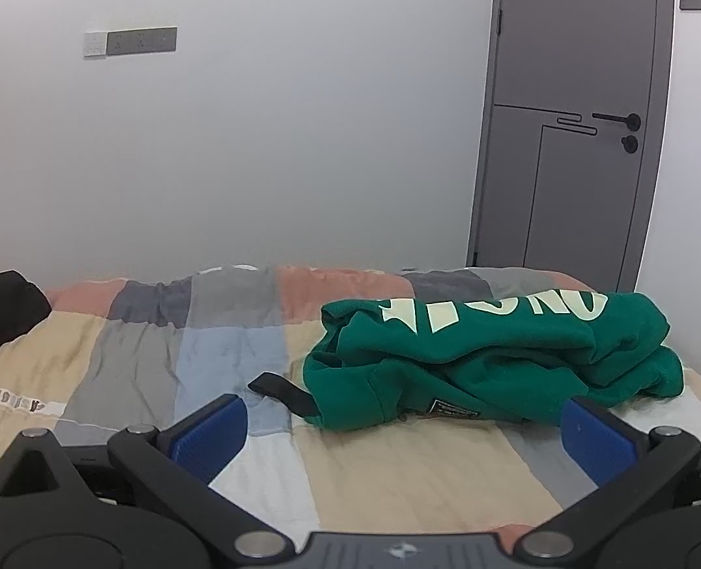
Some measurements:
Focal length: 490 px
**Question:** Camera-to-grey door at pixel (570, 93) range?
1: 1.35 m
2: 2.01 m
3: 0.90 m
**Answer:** 1

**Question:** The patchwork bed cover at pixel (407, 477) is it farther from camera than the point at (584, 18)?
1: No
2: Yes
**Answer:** 1

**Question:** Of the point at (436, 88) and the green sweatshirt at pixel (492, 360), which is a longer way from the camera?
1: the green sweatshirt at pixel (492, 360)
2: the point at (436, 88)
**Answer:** 2

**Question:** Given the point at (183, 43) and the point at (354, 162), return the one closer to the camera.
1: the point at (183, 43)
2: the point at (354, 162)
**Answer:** 1

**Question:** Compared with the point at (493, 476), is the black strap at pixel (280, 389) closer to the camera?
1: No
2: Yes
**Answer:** 1

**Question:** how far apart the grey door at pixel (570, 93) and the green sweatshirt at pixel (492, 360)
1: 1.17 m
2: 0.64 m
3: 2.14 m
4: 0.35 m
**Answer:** 1

